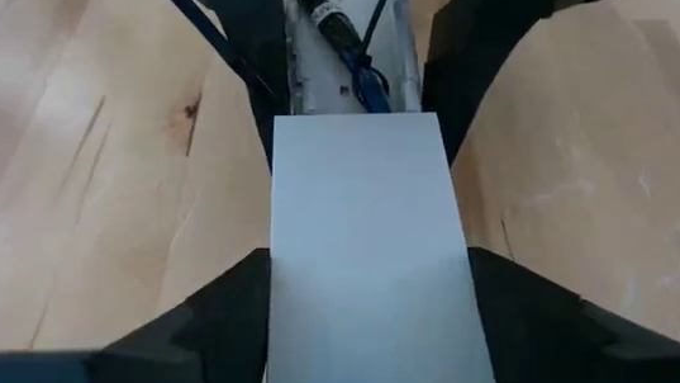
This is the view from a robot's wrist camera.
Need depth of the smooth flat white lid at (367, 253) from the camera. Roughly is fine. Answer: 0.09 m
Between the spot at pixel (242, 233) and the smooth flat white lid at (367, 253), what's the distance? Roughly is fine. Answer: 0.07 m
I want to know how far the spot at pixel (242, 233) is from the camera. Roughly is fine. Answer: 0.15 m
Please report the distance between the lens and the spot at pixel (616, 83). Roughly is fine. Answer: 0.17 m
